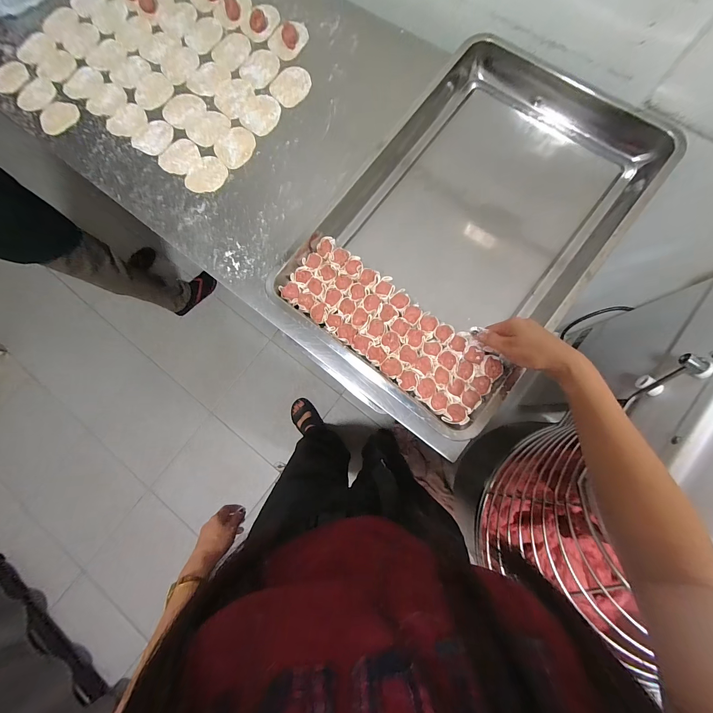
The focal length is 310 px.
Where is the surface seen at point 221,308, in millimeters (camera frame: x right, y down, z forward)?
(-597, -213, 1377)

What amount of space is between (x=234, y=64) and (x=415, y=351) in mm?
671

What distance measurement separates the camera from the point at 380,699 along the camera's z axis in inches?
5.37

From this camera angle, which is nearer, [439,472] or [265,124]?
[265,124]

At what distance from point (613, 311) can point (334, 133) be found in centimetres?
82.2

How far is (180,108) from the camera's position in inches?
23.63

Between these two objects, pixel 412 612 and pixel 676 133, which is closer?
pixel 412 612

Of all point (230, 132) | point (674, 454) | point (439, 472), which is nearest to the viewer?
point (674, 454)

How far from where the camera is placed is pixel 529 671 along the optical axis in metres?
0.144

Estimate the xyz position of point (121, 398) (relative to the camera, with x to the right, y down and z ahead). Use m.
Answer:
(-1.155, 0.207, 1.526)

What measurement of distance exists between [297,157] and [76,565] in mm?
1817

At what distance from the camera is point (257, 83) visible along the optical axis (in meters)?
0.601

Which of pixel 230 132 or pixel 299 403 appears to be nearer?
pixel 230 132

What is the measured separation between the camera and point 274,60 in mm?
607

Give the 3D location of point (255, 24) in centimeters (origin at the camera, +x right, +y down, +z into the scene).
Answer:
(-20.0, -65.7, 61.5)

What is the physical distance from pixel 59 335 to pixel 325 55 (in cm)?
148.6

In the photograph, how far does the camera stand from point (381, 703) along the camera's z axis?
135 millimetres

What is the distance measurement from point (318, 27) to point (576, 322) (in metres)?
0.936

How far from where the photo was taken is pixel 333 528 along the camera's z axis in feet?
1.011

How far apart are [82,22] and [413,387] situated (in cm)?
99.1

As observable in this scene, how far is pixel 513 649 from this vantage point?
150 millimetres

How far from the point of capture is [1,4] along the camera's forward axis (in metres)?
0.663

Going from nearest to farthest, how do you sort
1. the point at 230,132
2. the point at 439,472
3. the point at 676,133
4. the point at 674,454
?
the point at 674,454 → the point at 676,133 → the point at 230,132 → the point at 439,472
